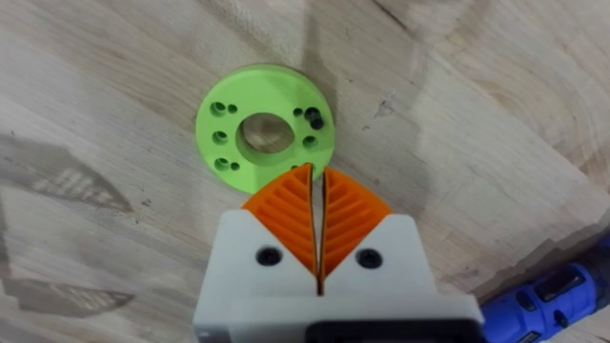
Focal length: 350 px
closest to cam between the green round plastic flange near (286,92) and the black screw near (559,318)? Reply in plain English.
From the camera's viewpoint, the closer of the green round plastic flange near (286,92) and the black screw near (559,318) is the green round plastic flange.
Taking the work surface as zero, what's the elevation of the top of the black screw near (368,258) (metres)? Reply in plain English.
The top of the black screw near (368,258) is 0.148 metres above the work surface.
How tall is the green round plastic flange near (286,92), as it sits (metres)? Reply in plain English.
The green round plastic flange near (286,92) stands 0.020 metres high.
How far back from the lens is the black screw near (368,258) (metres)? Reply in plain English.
From where the picture was taken, the black screw near (368,258) is about 0.104 metres away.
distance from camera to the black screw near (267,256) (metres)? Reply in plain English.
The black screw near (267,256) sits 0.110 metres from the camera.
